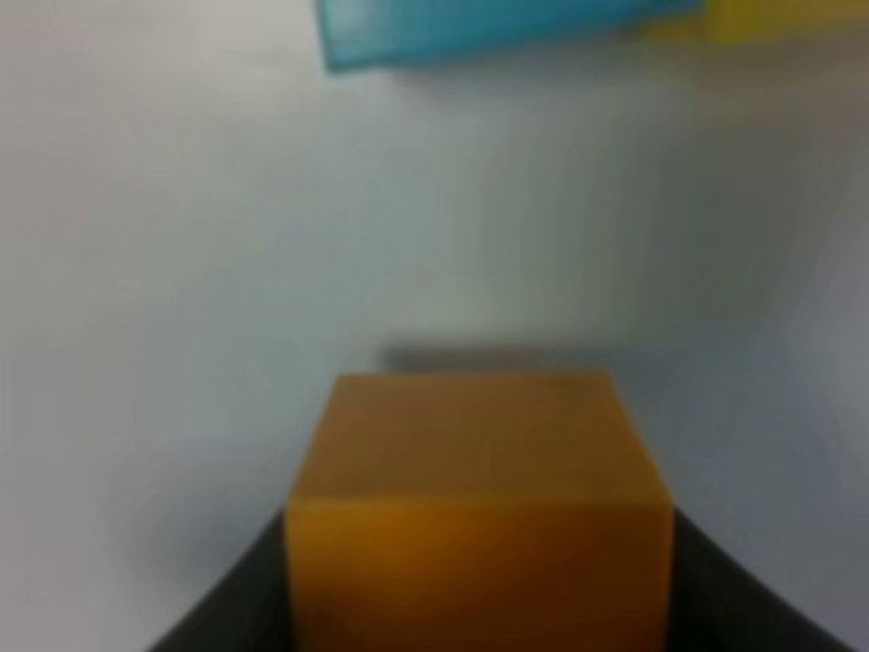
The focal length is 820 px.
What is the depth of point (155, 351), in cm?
14.5
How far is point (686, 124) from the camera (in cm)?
13.3
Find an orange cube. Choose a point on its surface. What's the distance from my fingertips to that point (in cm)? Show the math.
Where the fingertips would meet: pixel (454, 533), depth ≈ 12.0 cm
Orange cube: pixel (478, 503), depth ≈ 9.9 cm
Ahead = object depth − fingertip depth = 9.9 − 12.0 = -2.1 cm
Right of the fingertips ≈ 0.2 cm
Down from the fingertips ≈ -0.9 cm
Straight-line distance = √(ahead² + right² + down²) = √((-2.1)² + 0.2² + (-0.9)²) = 2.3 cm
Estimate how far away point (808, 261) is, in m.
0.14
